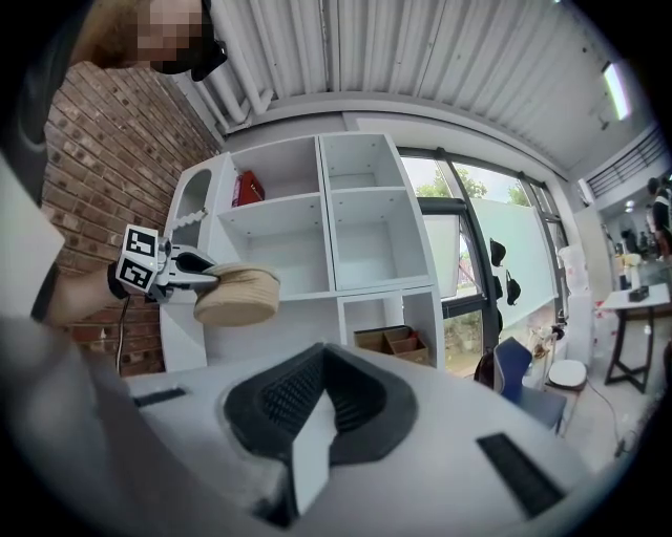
the surface at (447, 288) depth (from camera):
117.7 cm
the surface at (248, 169) depth estimate:
64.1 cm
camera-nearest of the surface at (204, 346) and the surface at (264, 124):
the surface at (204, 346)
